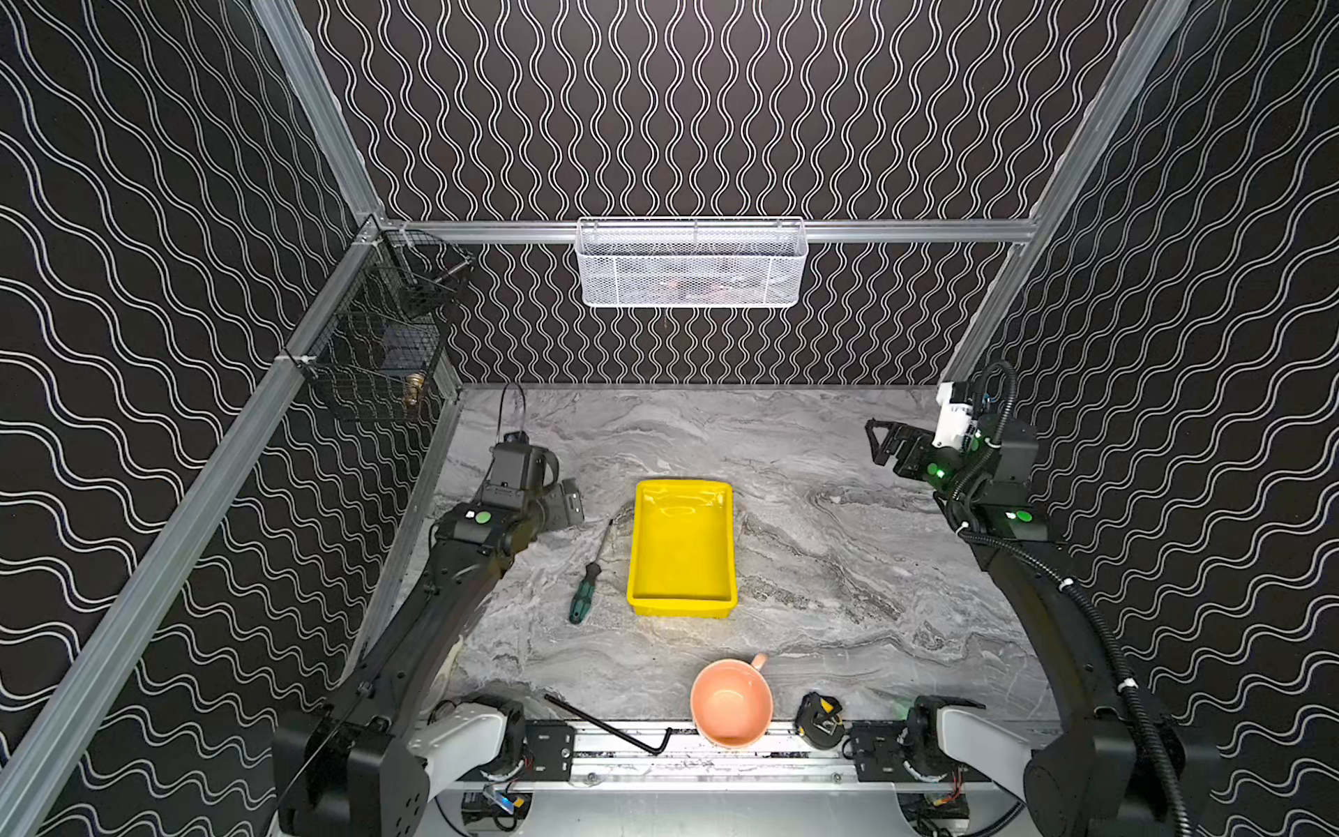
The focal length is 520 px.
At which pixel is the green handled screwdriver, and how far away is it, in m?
(583, 598), 0.884 m
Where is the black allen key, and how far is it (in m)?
(655, 751), 0.763 m
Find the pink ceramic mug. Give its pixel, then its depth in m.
(732, 698), 0.800 m
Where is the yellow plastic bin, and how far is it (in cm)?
(683, 534), 98.4 cm
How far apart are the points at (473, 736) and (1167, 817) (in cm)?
63.2
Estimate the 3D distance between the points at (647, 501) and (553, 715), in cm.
39.1
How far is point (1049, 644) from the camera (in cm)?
47.8
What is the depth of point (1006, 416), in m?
0.56
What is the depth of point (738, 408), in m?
1.20
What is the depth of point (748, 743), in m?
0.71
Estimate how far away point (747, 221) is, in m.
0.96
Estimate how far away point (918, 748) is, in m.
0.68
